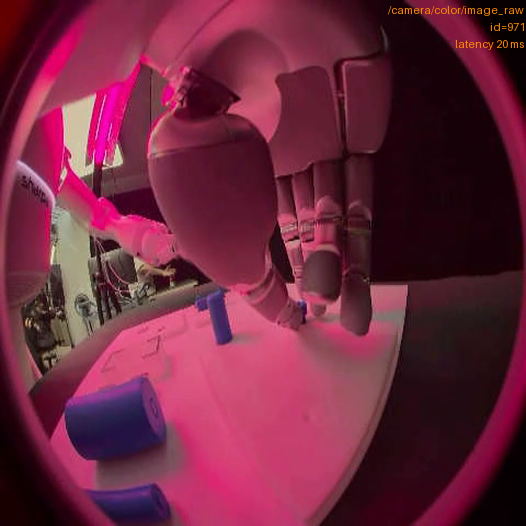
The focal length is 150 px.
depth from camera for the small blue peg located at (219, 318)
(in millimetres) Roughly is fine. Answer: 123
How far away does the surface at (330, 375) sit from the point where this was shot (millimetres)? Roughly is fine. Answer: 75
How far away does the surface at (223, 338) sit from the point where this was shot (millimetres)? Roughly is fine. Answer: 123
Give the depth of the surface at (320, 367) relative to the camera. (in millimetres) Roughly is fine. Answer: 83
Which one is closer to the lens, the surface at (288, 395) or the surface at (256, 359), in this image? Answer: surface at (288, 395)
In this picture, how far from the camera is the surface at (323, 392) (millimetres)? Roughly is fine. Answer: 65
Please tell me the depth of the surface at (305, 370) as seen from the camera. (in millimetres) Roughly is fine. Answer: 85
